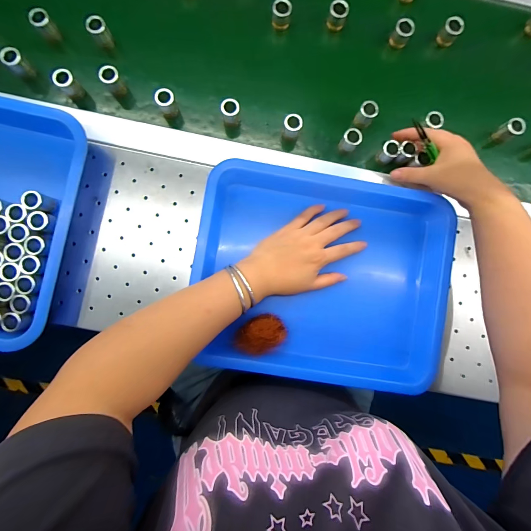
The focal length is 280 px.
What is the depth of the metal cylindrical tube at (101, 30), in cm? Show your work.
Edges: (88, 16), (113, 48)
True size ≈ 5.5 cm
Size in pixels = sqrt((113 - 88)^2 + (48 - 16)^2) = 41 px
Depth = focal length * true size / size in pixels = 280 * 5.5 / 41 = 37.6 cm
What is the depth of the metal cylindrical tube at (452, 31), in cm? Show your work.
Edges: (460, 17), (440, 47)
True size ≈ 5.3 cm
Size in pixels = sqrt((460 - 440)^2 + (47 - 17)^2) = 36 px
Depth = focal length * true size / size in pixels = 280 * 5.3 / 36 = 41.2 cm
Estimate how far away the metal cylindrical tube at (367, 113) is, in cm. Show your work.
Edges: (374, 101), (358, 128)
True size ≈ 4.4 cm
Size in pixels = sqrt((374 - 358)^2 + (128 - 101)^2) = 31 px
Depth = focal length * true size / size in pixels = 280 * 4.4 / 31 = 39.7 cm
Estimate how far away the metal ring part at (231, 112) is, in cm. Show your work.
Edges: (230, 98), (230, 127)
True size ≈ 4.0 cm
Size in pixels = 127 - 98 = 29 px
Depth = focal length * true size / size in pixels = 280 * 4.0 / 29 = 38.6 cm
